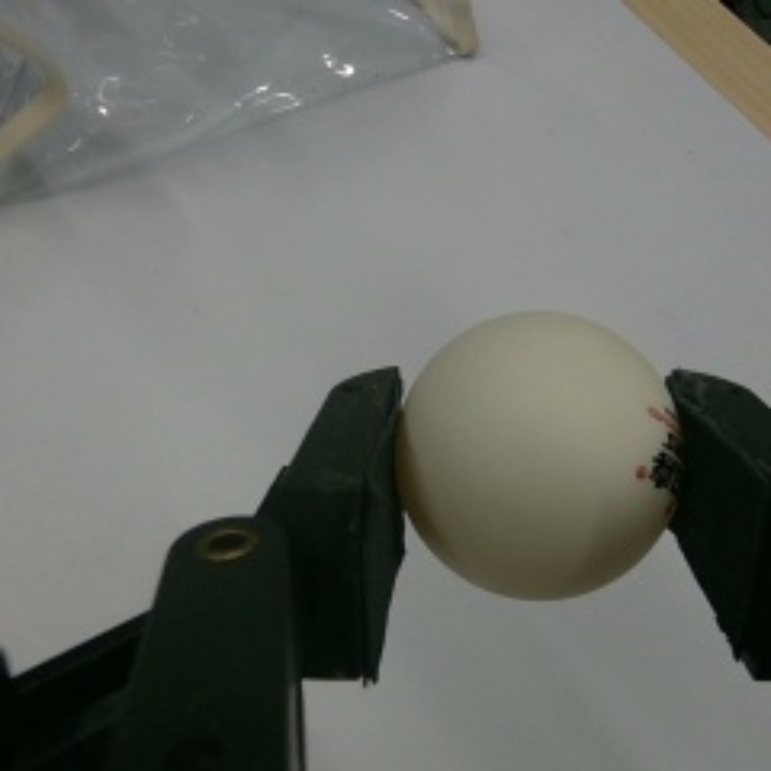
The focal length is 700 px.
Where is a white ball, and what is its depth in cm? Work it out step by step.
Pixel: (538, 454)
Opposite edges: (539, 313), (539, 599)
Apparent size = 599 - 313 = 286 px
Actual size ≈ 3.7 cm
Depth = focal length · actual size / apparent size = 700 · 3.7 / 286 = 9.1 cm
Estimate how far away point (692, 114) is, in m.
0.368
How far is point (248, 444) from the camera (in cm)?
24.1
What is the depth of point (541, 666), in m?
0.225
